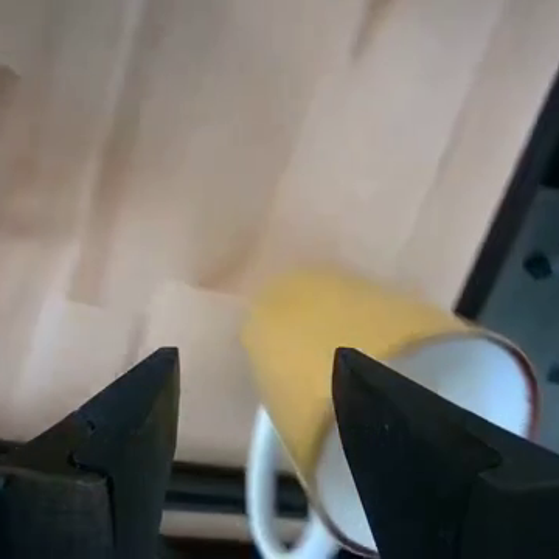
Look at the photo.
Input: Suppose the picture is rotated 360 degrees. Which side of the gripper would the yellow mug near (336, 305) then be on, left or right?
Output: Right
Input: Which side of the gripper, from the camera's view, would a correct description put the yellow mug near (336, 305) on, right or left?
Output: Right
